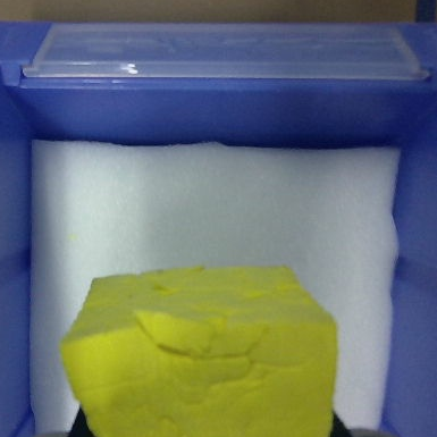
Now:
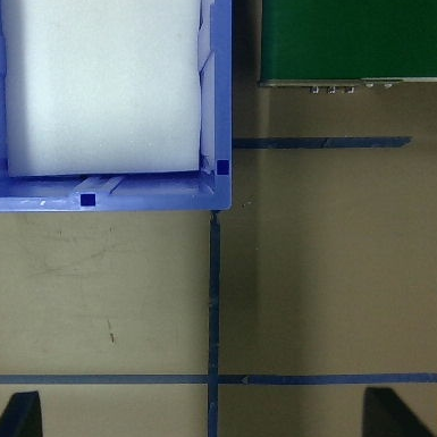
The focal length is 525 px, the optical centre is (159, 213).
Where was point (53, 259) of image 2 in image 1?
out of view
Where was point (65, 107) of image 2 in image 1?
out of view
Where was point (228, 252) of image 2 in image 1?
out of view
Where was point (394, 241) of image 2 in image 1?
out of view
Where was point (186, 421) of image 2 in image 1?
out of view
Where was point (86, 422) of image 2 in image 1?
out of view
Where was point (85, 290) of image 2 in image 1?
out of view
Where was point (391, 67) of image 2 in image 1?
out of view
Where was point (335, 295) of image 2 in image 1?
out of view
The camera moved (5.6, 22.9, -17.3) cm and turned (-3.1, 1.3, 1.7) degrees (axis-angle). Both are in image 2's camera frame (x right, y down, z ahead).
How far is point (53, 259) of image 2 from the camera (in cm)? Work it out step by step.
Same point in image 1: out of view, so can't triangulate
Estimated depth ≈ 51.5 cm
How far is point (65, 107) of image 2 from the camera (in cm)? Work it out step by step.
Same point in image 1: out of view, so can't triangulate
Estimated depth ≈ 42.2 cm
